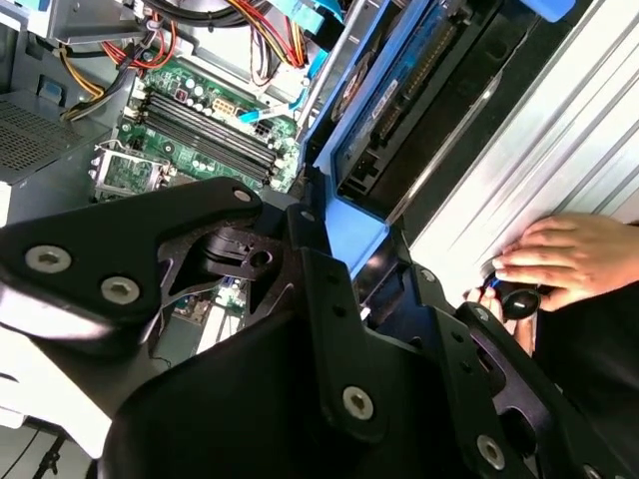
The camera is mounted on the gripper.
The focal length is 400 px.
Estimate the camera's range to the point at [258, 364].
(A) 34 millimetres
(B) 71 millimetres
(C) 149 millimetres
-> (B) 71 millimetres
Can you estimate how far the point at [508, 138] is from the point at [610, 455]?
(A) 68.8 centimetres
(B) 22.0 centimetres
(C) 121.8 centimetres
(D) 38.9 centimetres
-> (D) 38.9 centimetres
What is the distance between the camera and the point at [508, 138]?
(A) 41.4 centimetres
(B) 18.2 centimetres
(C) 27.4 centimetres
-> (A) 41.4 centimetres
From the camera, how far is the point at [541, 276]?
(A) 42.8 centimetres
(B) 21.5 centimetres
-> (A) 42.8 centimetres
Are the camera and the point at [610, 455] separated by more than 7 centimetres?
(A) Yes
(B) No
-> (A) Yes
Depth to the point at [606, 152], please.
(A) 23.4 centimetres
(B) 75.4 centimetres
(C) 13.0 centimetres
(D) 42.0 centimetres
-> (D) 42.0 centimetres
